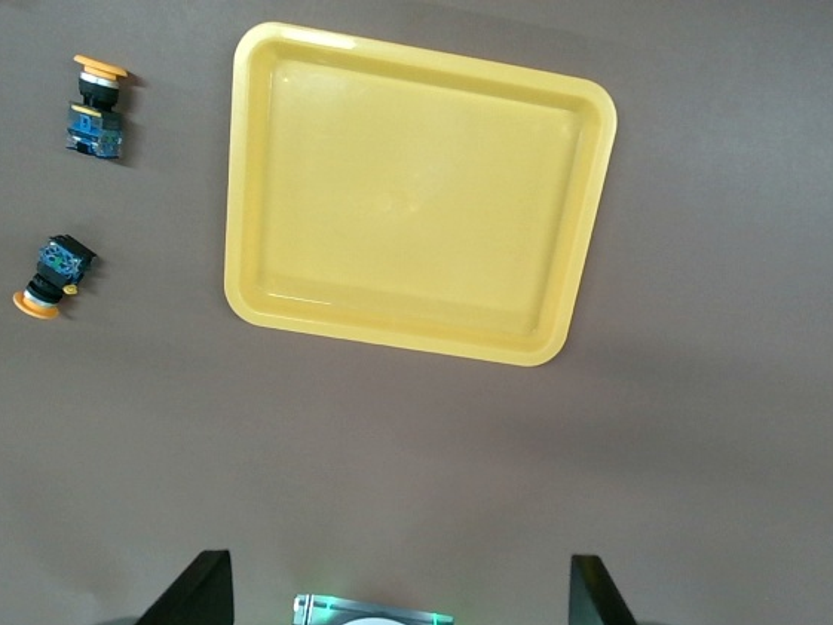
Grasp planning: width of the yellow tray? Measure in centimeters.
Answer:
about 32.9 centimeters
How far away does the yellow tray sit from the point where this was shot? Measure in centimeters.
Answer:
about 54.1 centimeters
